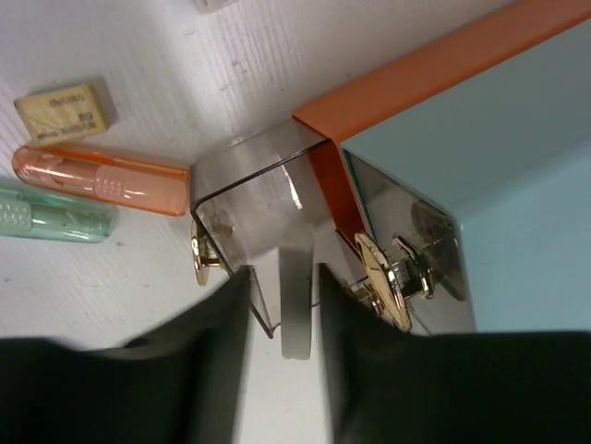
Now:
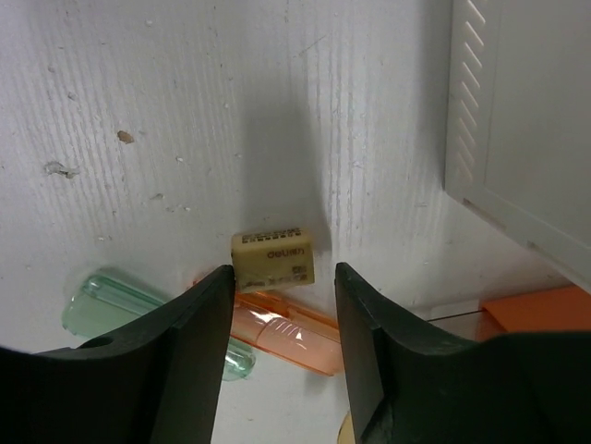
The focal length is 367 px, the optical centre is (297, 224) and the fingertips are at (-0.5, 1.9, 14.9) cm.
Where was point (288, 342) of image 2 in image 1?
[126, 189]
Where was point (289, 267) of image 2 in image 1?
[75, 115]
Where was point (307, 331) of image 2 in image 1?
[138, 174]
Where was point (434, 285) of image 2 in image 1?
[243, 108]
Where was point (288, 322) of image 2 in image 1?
[117, 170]
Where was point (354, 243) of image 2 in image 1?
[143, 86]
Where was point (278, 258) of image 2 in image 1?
[61, 106]
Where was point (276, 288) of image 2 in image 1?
[73, 137]
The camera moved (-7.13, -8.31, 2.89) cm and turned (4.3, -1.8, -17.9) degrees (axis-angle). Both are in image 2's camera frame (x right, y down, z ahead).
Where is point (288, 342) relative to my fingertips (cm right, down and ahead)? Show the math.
In image 1: (126, 189)
Lens distortion: small
Corrected for the turn = (126, 189) rotated by (-4.3, 1.8, 17.9) degrees = (155, 169)
Parallax in y = 169 - 342 = -173 px
Pixels from centre = 169 - 224 = -55 px
Depth = (focal length · move down - pixels from centre · move ahead) / parallax = (367 · (-8.31) - (-55) · 2.89) / (-173) = (-3049.77 - (-158.95)) / (-173) = -2890.82 / (-173) = 16.7 cm
Right of the camera = (x - centre x) · depth / focal length = (288 - 297) · 16.7 / 367 = -0.4 cm
Down from the camera = (y - centre y) · depth / focal length = (342 - 224) · 16.7 / 367 = 5.4 cm
Offset = (right, down, depth) - fingertips = (-0.4, 5.4, 16.7) - (-0.5, 1.9, 14.9) = (0.1, 3.5, 1.8) cm
Between the fingers? no
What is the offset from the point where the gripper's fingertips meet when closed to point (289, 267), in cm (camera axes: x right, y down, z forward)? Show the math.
In image 1: (75, 115)
Lens distortion: small
Corrected for the turn = (75, 115) rotated by (-4.3, 1.8, 17.9) degrees = (134, 87)
Parallax in y = 87 - 267 = -180 px
Pixels from centre = 87 - 224 = -137 px
Depth = (focal length · move down - pixels from centre · move ahead) / parallax = (367 · (-8.31) - (-137) · 2.89) / (-180) = (-3049.77 - (-395.93)) / (-180) = -2653.84 / (-180) = 14.7 cm
Right of the camera = (x - centre x) · depth / focal length = (289 - 297) · 14.7 / 367 = -0.3 cm
Down from the camera = (y - centre y) · depth / focal length = (267 - 224) · 14.7 / 367 = 1.7 cm
Offset = (right, down, depth) - fingertips = (-0.3, 1.7, 14.7) - (-0.5, 1.9, 14.9) = (0.2, -0.2, -0.2) cm
Between the fingers? yes
